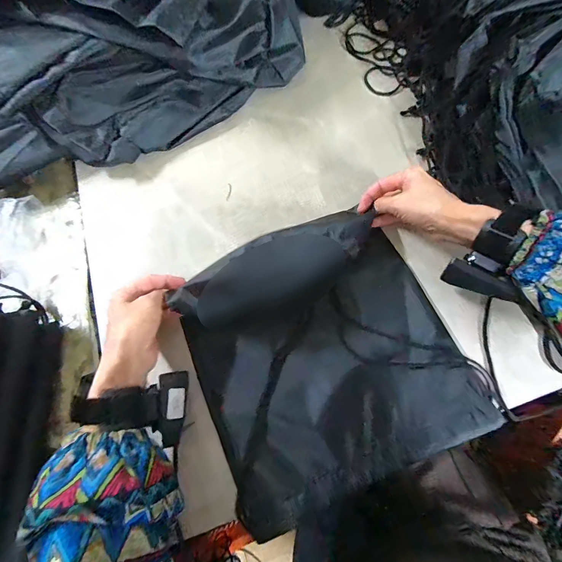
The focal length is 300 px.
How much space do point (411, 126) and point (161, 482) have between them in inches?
21.24

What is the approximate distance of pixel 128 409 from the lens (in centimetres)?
27.3

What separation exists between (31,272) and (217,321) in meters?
0.303

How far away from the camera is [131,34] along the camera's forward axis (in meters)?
0.396

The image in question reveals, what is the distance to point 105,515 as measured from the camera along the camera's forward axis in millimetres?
224

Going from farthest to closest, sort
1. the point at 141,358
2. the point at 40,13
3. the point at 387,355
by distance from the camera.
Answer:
the point at 40,13, the point at 387,355, the point at 141,358

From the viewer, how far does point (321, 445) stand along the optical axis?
32.3 centimetres

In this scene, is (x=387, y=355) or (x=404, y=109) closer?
(x=387, y=355)

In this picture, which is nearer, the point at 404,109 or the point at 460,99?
the point at 460,99

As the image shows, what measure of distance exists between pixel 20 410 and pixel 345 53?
0.711 meters

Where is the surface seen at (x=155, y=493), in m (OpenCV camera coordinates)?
(-0.097, 0.165, 0.235)

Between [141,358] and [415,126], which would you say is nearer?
[141,358]

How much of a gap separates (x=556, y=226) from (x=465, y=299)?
12.8 centimetres

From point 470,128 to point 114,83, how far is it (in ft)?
1.617

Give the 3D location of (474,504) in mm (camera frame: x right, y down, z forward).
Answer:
(256, 297, 401)

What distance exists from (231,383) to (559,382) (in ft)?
1.183

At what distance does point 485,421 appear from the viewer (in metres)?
0.304

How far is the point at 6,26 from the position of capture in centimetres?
40.6

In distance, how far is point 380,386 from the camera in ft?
1.109

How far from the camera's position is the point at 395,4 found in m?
0.526

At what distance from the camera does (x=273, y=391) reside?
34.0 centimetres

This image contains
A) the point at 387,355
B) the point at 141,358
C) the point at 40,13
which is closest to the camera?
the point at 141,358

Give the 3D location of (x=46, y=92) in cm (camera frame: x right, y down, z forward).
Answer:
(-31.9, -25.7, 41.2)
